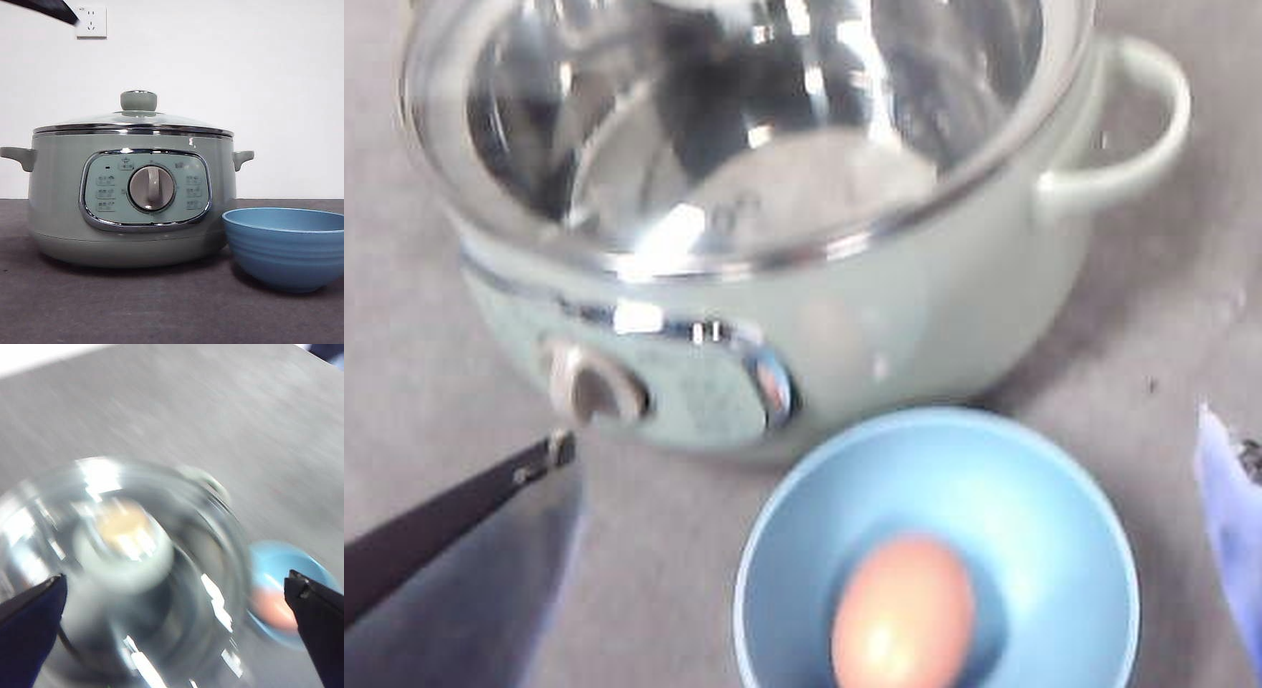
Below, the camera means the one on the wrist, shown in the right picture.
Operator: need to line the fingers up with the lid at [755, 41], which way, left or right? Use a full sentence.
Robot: Relative to my fingers, the lid at [755, 41] is on my left.
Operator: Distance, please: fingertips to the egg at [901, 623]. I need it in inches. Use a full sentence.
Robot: The gap between the jaw tips and the egg at [901, 623] is about 7.9 in.
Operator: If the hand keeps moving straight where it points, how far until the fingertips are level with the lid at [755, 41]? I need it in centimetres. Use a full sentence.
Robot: The fingertips would draw even with the lid at [755, 41] after a forward move of 35.2 cm.
